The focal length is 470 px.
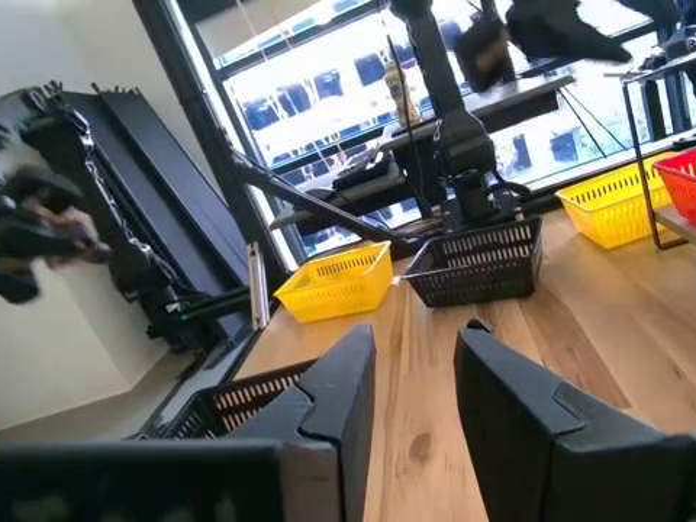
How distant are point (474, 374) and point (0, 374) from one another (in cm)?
347.4

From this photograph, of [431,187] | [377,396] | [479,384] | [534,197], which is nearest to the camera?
[479,384]

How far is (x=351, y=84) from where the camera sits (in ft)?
10.43

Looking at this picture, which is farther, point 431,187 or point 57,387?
point 57,387

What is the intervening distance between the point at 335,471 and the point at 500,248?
0.58 metres

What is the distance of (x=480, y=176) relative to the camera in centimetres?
71.6

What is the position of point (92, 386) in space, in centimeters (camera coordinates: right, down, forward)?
(-150.7, 74.2, 284.9)

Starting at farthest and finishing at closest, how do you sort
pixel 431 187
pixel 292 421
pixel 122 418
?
pixel 122 418 > pixel 431 187 > pixel 292 421

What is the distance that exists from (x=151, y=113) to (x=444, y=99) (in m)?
2.40

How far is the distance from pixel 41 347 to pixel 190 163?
53.32 inches

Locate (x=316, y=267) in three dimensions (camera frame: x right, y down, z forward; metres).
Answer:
(-0.047, 0.010, 0.739)

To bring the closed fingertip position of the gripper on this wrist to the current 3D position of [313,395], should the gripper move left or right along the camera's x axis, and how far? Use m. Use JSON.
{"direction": "left", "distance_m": 0.021}

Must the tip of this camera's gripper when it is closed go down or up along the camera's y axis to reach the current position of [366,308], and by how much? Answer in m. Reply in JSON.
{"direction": "down", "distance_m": 0.044}

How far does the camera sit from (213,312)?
2.895ft

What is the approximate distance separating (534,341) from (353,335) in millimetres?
371

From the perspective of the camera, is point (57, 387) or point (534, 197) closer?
point (534, 197)

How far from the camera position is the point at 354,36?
309.6 centimetres

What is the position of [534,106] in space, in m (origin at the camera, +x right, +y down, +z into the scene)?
(0.444, -0.367, 1.101)

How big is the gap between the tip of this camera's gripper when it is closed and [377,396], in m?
0.35

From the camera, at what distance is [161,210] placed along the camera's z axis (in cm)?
234.8

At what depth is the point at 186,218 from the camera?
2449mm

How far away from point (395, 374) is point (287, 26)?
3218mm

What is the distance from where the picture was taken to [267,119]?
3.37 meters

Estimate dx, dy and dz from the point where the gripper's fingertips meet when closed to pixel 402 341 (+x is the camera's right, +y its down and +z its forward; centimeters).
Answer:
(4.4, 6.9, 40.9)

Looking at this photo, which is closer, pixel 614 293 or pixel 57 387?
pixel 614 293

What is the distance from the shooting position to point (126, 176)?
7.467 feet

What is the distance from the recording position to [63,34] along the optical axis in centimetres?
263.5
